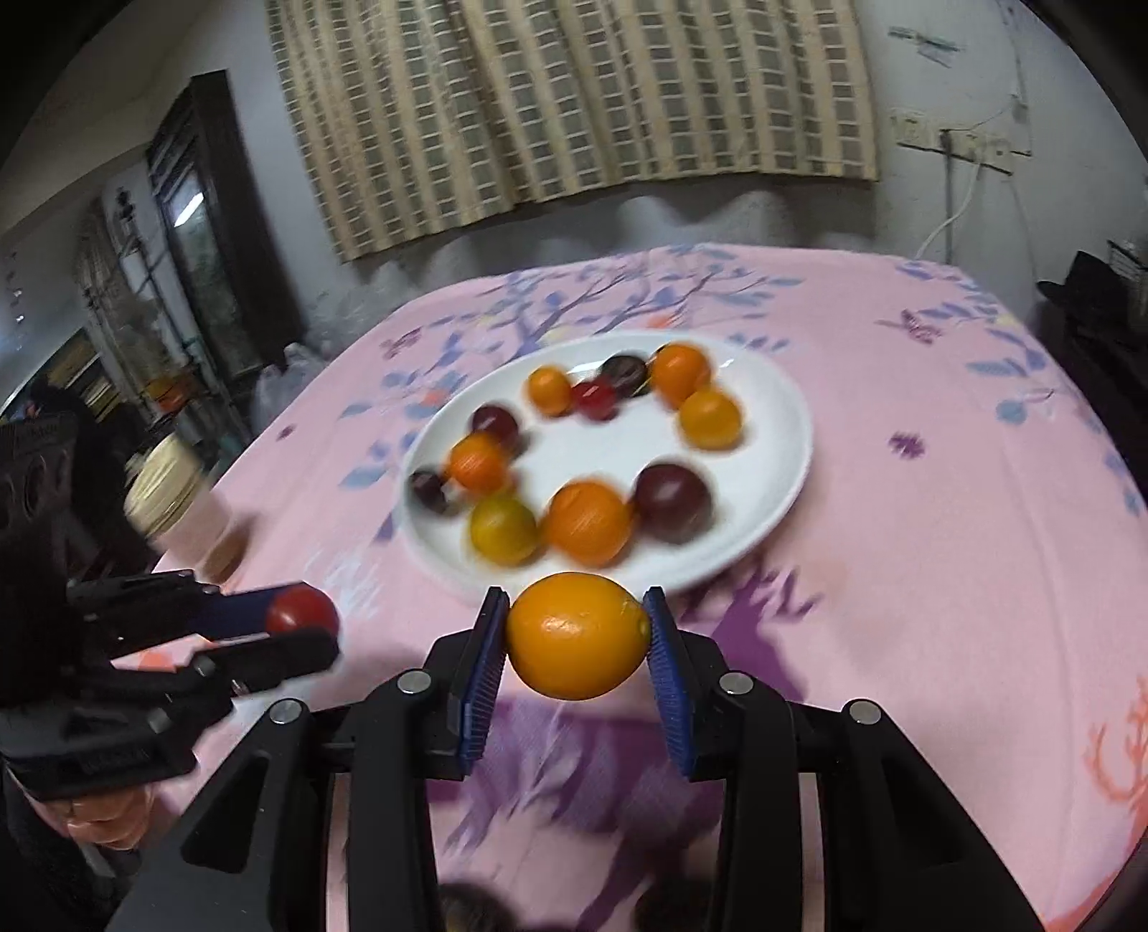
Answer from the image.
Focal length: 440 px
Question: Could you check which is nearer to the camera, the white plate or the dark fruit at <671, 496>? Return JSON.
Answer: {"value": "dark fruit"}

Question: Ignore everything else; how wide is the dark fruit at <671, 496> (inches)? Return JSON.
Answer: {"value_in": 1.6}

